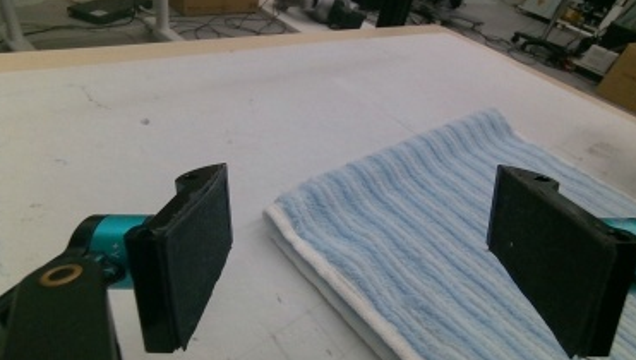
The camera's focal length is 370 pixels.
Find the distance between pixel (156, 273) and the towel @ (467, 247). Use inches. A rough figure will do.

I get 8 in.

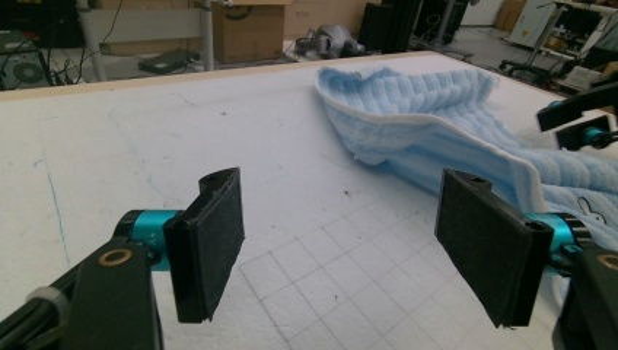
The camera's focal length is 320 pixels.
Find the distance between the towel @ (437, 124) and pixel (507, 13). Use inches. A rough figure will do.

I get 196 in.

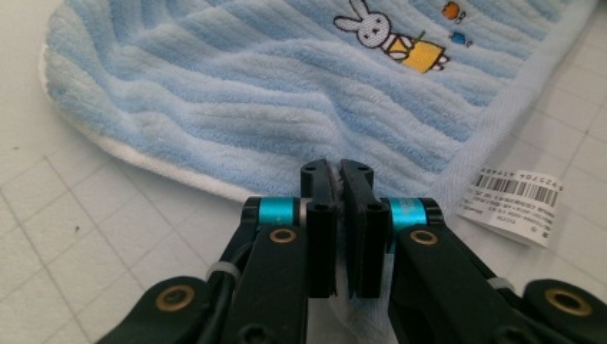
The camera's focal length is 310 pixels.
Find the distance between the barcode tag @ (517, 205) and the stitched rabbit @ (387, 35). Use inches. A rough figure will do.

I get 4 in.

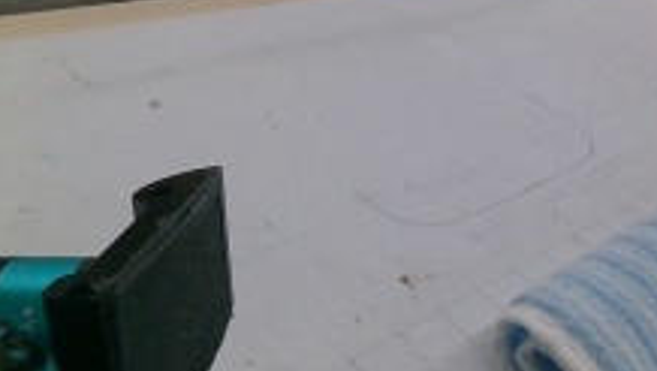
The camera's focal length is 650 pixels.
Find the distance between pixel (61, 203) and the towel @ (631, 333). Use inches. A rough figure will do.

I get 8 in.

